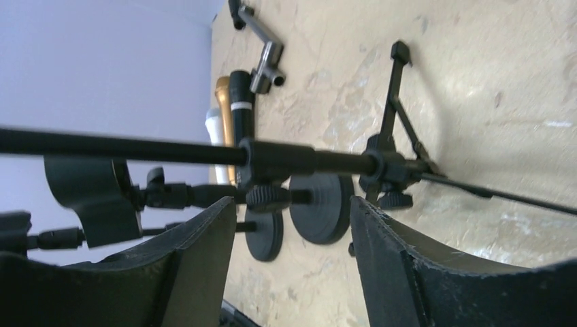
| dist point (216, 114) to point (159, 106) (centimeters) | 25.7 |
| depth at point (159, 106) (centimeters) | 77.8 |
| est. distance point (31, 242) to point (278, 92) (centimeters) | 35.7 |
| far object point (216, 114) vs point (278, 92) | point (216, 114) |
| foreground pick, point (268, 279) vs point (463, 166) | point (463, 166) |
